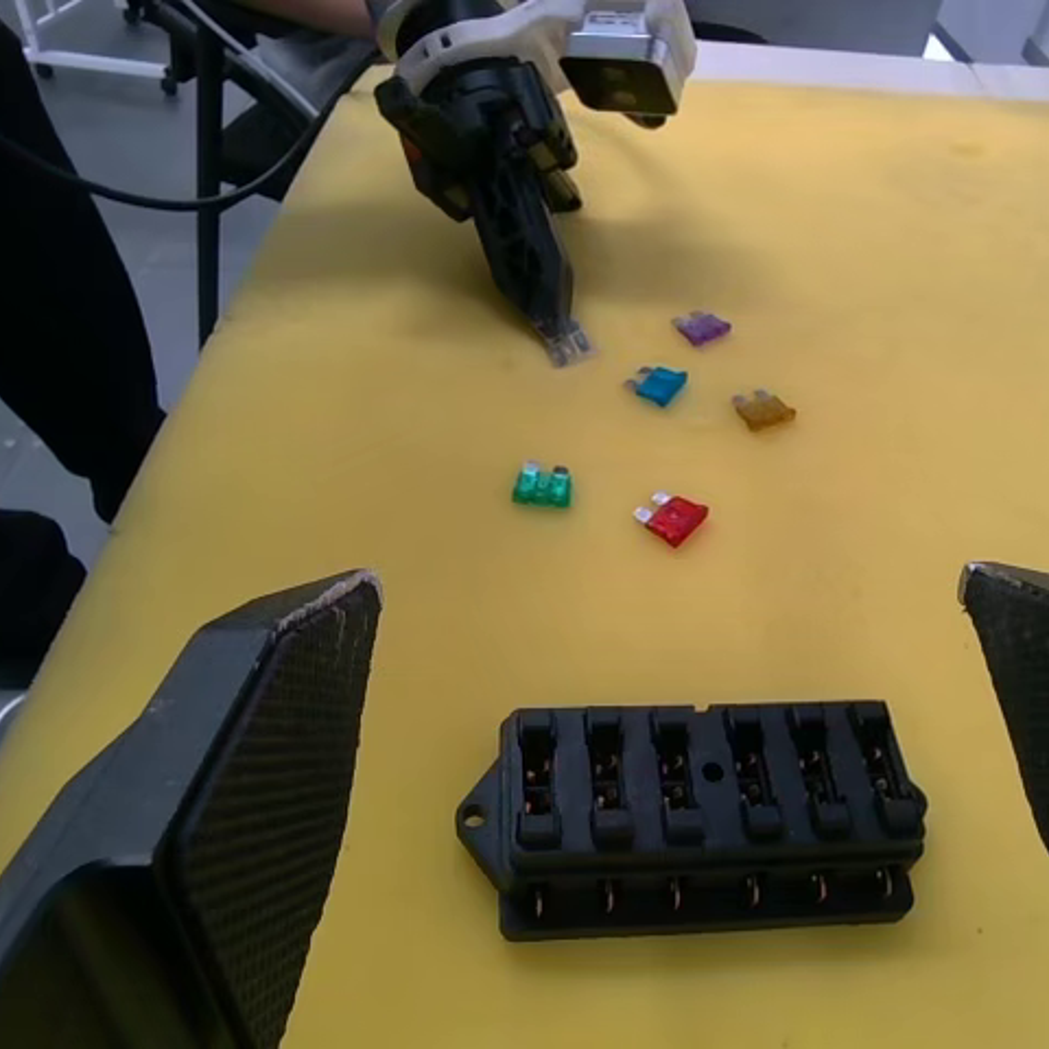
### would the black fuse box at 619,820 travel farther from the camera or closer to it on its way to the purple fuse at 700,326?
farther

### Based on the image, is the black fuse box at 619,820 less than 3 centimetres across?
no

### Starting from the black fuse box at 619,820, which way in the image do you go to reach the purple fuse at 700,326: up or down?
up

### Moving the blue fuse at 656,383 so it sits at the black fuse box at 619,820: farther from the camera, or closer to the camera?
closer

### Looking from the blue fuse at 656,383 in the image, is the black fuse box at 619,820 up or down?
down

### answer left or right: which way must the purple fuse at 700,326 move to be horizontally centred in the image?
left

